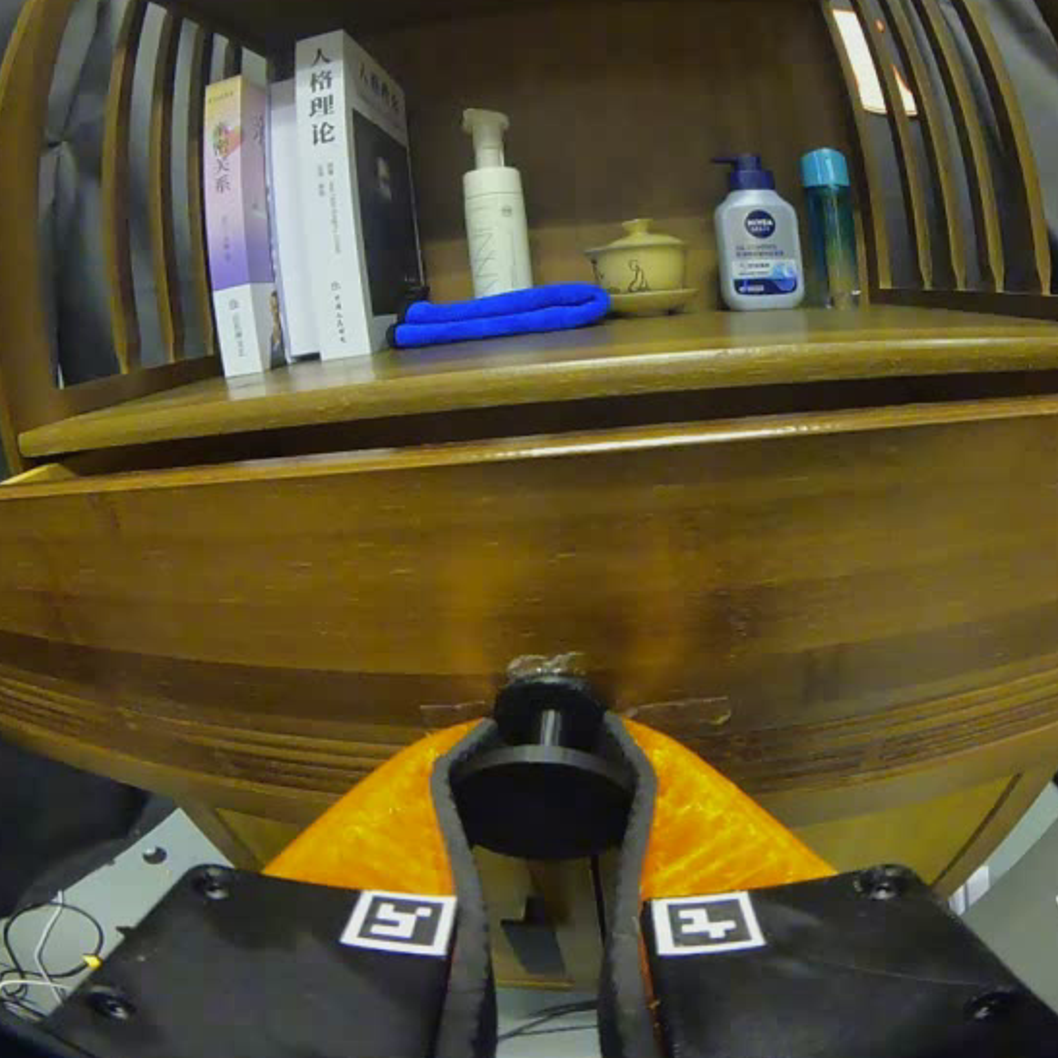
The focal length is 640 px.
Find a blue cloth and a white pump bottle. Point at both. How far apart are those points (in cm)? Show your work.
Blue cloth: at (549, 309), depth ≈ 38.1 cm
White pump bottle: at (497, 202), depth ≈ 41.1 cm
Offset across the image ≈ 11.1 cm
Depth offset = 41.1 − 38.1 = 3.0 cm
Distance = √(offset across the image² + depth offset²) = √(11.1² + 3.0²) = 11.5 cm
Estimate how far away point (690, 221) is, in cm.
50.4
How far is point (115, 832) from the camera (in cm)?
69.6
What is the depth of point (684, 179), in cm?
49.2
